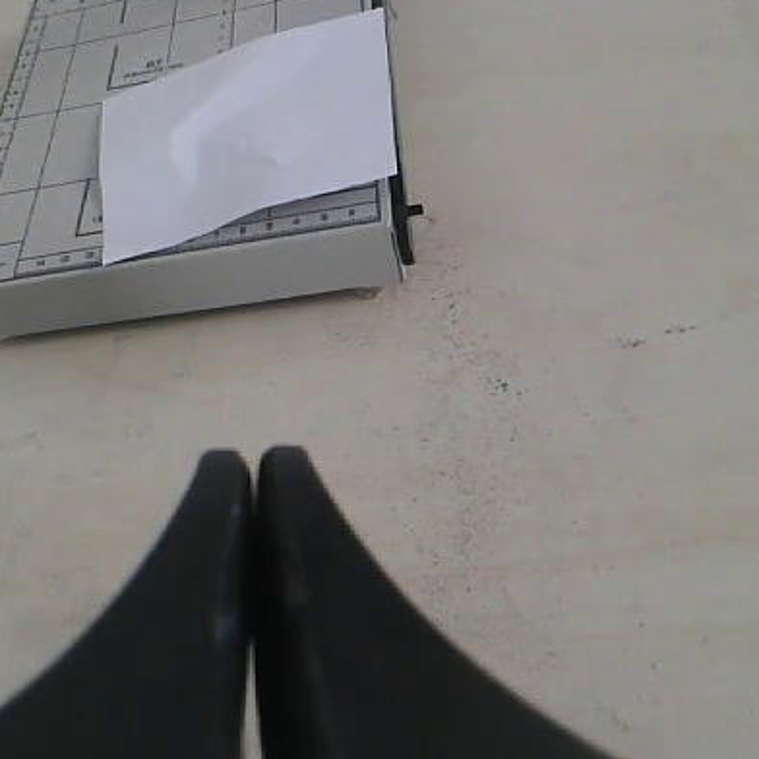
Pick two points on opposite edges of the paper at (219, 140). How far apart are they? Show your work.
Real span: about 12.1 cm
Edge pixels: (101, 179), (391, 85)
Apparent span = sqrt((391 - 101)^2 + (179 - 85)^2) = 305 px
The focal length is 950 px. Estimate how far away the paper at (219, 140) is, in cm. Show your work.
Depth = focal length * real span / apparent span = 950 * 12.1 / 305 = 37.7 cm
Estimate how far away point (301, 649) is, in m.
0.075
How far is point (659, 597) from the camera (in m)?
0.265
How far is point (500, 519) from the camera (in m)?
0.291
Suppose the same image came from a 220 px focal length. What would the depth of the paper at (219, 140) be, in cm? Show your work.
Depth = focal length * real span / apparent span = 220 * 12.1 / 305 = 8.7 cm
